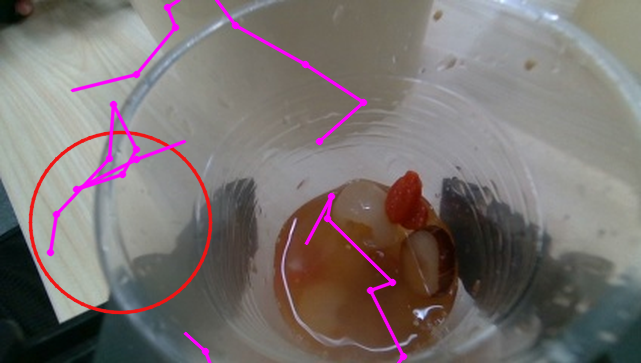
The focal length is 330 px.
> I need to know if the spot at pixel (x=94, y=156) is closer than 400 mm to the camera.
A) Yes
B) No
A)
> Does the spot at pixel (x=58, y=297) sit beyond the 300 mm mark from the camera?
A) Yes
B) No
B)
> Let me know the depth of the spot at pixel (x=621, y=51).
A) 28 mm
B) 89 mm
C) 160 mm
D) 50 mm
C)
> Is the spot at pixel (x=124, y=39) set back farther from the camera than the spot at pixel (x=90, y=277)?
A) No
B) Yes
B)
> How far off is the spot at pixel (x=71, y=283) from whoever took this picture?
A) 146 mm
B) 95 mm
A)
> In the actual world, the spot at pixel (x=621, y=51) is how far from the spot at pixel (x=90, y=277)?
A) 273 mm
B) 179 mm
A)
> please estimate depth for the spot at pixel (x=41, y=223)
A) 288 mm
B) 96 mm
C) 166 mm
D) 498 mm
C)
